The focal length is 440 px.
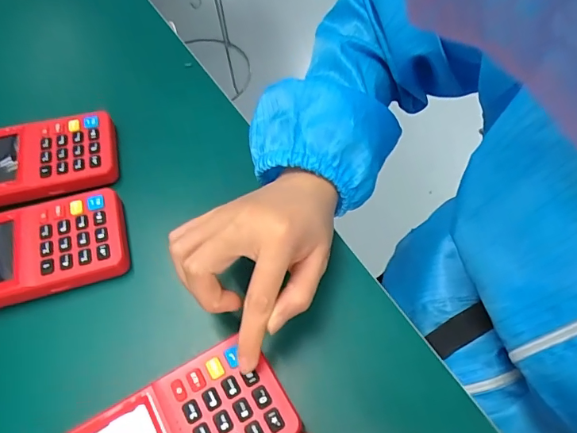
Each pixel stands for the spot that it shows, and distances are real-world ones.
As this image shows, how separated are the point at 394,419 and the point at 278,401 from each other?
79mm

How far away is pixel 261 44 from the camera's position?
5.138ft

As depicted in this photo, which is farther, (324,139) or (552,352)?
(324,139)

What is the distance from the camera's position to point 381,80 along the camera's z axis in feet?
1.22

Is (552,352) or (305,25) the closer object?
(552,352)

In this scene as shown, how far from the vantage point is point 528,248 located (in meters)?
0.26

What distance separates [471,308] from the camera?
0.37 metres

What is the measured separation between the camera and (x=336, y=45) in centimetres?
35.8

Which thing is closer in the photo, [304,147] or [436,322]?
[304,147]

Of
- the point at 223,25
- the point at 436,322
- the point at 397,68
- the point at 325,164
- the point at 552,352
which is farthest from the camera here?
the point at 223,25

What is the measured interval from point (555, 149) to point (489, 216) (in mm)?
58

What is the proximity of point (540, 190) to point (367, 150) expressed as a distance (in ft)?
0.37

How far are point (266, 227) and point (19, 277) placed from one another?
0.18 metres

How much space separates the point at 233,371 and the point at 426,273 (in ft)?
0.75

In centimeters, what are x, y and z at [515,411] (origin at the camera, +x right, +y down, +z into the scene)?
(17.0, 14.6, 33.0)

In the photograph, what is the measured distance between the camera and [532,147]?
24.3cm

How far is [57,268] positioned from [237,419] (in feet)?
0.53

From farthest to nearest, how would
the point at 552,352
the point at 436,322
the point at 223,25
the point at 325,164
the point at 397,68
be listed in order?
1. the point at 223,25
2. the point at 436,322
3. the point at 397,68
4. the point at 325,164
5. the point at 552,352

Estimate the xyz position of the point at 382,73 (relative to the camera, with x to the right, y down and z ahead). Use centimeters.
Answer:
(8.0, -12.2, 37.4)

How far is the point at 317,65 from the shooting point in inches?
14.74

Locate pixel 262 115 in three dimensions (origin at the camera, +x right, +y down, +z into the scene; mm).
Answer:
(-20, -79, 343)

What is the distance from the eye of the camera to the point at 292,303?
0.841 ft

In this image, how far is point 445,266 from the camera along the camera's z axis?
0.41 metres
